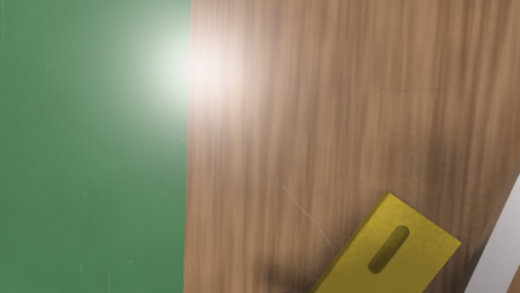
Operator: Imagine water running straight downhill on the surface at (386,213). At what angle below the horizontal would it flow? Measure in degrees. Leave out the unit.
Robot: 0
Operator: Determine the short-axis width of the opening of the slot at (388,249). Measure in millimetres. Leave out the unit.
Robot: 8
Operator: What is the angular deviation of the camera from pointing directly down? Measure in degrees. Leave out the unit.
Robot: 8
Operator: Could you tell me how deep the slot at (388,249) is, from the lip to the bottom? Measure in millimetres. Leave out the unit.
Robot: 5
